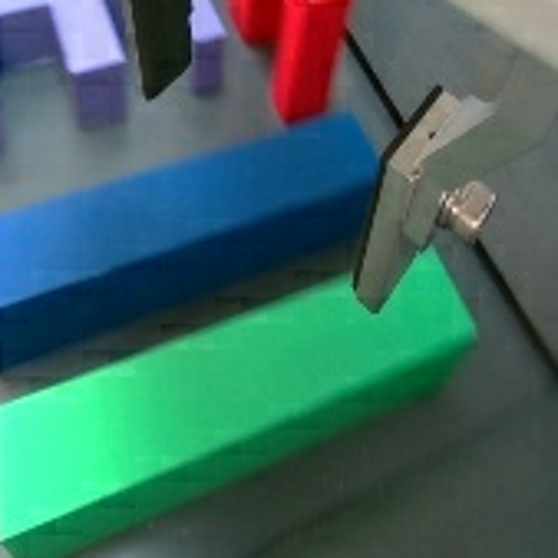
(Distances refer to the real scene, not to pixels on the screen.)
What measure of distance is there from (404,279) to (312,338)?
0.05 meters

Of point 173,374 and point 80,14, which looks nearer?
point 173,374

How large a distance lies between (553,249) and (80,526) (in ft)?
0.81

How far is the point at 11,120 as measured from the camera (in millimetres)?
290

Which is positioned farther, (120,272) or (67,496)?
(120,272)

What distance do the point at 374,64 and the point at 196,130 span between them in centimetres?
12.7

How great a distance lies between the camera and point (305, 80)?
0.31 metres

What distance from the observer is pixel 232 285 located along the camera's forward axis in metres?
0.27

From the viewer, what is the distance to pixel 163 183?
0.24 m

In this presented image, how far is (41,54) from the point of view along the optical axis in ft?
1.02

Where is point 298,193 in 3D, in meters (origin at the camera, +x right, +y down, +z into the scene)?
(0.009, -0.031, 0.251)

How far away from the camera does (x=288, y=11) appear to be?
29.2 cm

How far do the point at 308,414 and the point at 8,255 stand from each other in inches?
5.32

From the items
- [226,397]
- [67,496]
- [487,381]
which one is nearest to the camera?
[67,496]

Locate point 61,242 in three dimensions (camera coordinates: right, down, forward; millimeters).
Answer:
(-95, -12, 216)

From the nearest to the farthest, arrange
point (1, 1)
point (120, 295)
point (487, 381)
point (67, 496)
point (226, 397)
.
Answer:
point (67, 496) → point (226, 397) → point (120, 295) → point (487, 381) → point (1, 1)

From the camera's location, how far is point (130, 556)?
203mm

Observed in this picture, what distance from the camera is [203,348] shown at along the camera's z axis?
0.680ft

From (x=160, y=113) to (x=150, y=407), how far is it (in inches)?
6.53

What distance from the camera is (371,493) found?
0.749 feet

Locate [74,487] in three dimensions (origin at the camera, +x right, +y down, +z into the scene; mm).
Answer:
(-72, 55, 175)

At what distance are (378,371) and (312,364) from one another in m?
0.03

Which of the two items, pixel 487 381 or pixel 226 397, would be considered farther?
pixel 487 381
